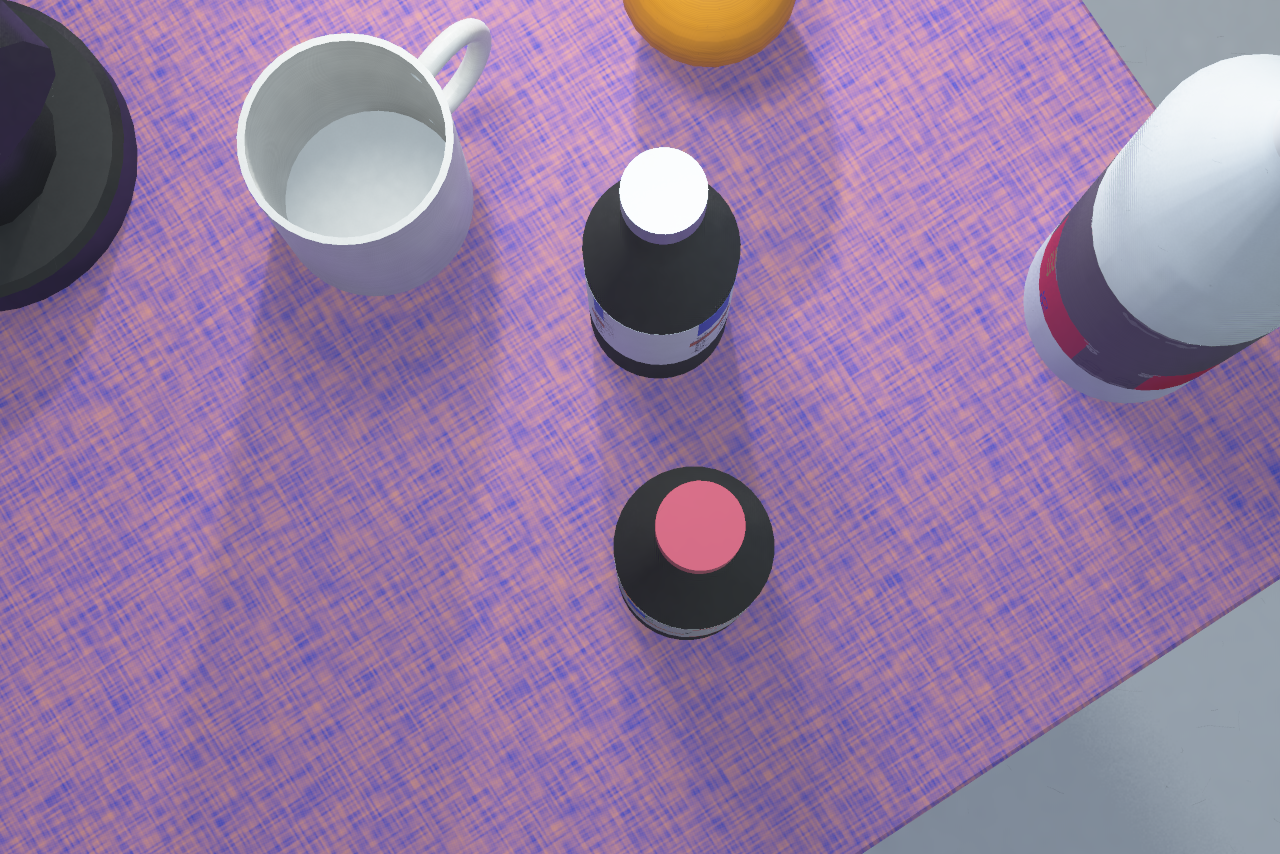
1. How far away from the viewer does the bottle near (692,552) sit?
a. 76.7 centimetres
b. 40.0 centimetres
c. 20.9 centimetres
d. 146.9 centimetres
a. 76.7 centimetres
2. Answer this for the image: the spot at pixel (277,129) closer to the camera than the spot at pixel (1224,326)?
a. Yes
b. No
b. No
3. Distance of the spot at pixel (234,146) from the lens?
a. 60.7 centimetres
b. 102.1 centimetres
b. 102.1 centimetres
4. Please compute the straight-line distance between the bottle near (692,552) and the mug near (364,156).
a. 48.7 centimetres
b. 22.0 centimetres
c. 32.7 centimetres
c. 32.7 centimetres
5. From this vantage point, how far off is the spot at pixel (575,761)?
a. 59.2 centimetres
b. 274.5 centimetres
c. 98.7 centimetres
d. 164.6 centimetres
c. 98.7 centimetres
